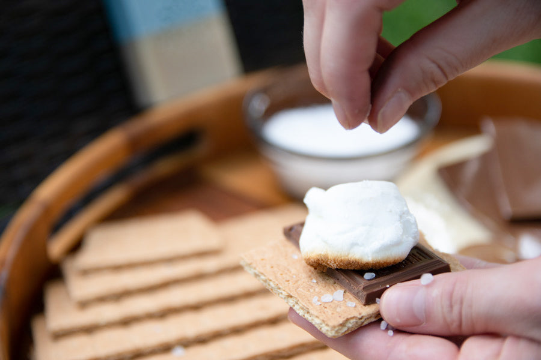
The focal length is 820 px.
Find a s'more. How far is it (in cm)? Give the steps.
Position in the image: (345, 256)
Edges: (264, 285), (418, 229)
Size in pixels = √((418 − 264)² + (285 − 229)²) = 164 px
Physical size ≈ 5.5 cm
Distance from the camera = focal length × physical size / size in pixels = 820 × 5.5 / 164 = 27.5 cm
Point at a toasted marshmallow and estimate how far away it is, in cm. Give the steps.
Position in the image: (357, 227)
Edges: (303, 230), (416, 222)
Size in pixels = √((416 − 303)² + (230 − 222)²) = 113 px
Physical size ≈ 3.8 cm
Distance from the camera = focal length × physical size / size in pixels = 820 × 3.8 / 113 = 27.6 cm
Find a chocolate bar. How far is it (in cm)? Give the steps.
Position in the image: (382, 275)
Edges: (286, 237), (449, 270)
Size in pixels = √((449 − 286)² + (270 − 237)²) = 166 px
Physical size ≈ 5.7 cm
Distance from the camera = focal length × physical size / size in pixels = 820 × 5.7 / 166 = 28.2 cm
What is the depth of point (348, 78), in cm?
26.6
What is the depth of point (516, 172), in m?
0.410
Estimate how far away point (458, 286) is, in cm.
26.3
